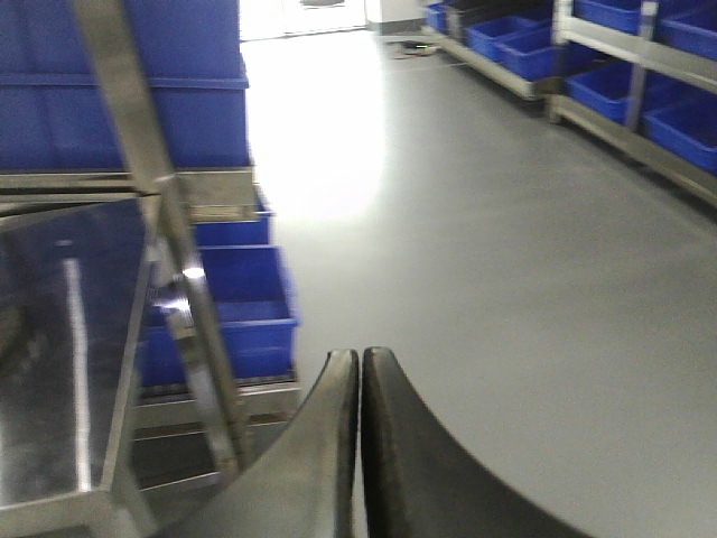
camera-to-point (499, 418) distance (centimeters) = 147.1
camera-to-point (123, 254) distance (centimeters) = 73.4
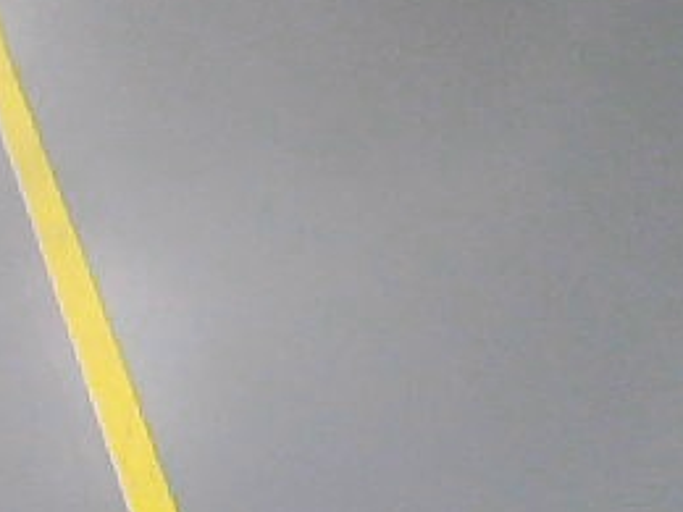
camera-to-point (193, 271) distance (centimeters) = 169.6
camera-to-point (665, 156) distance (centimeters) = 218.1
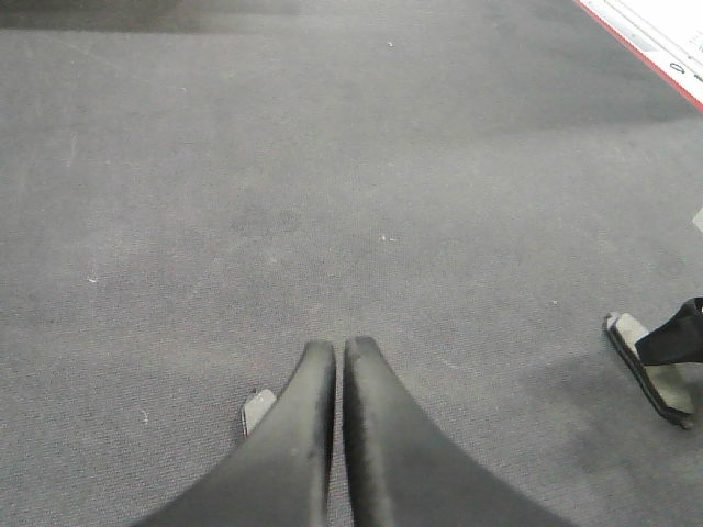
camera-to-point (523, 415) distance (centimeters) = 44.2
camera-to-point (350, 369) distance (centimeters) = 10.3
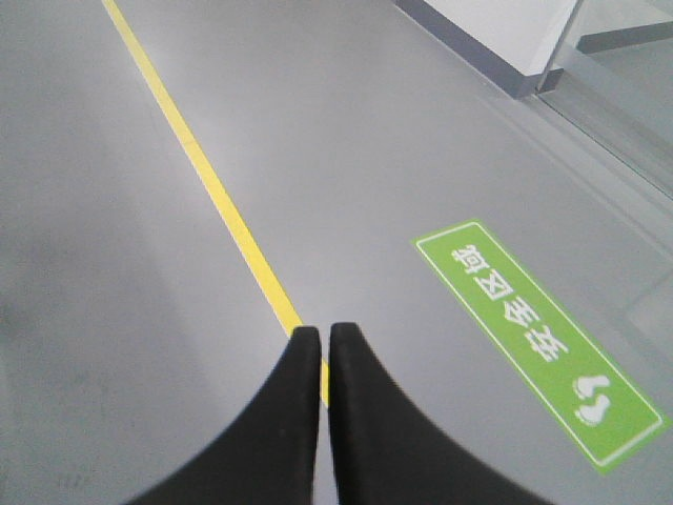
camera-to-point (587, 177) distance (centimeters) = 197.1
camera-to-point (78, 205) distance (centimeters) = 150.5
